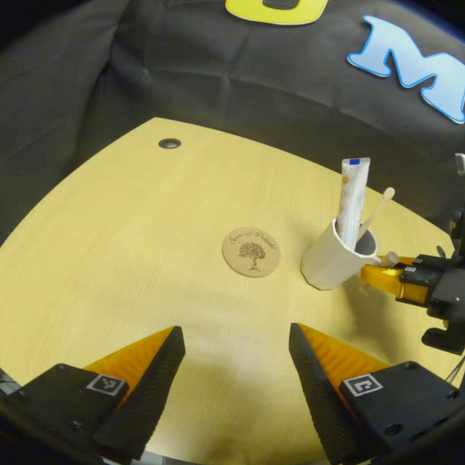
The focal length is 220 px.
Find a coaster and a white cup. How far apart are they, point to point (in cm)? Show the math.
Coaster: pixel (249, 249), depth ≈ 35.5 cm
White cup: pixel (332, 262), depth ≈ 28.6 cm
Gap across the image ≈ 11.4 cm
Depth gap = 35.5 - 28.6 = 6.9 cm
Straight-line distance = sqrt(gap across the image^2 + depth gap^2) = sqrt(11.4^2 + 6.9^2) = 13.3 cm
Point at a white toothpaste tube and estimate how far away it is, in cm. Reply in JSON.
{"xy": [354, 166], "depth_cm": 22.5}
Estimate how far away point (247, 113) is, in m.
0.559
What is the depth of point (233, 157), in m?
0.502
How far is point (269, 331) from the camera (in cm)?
28.3
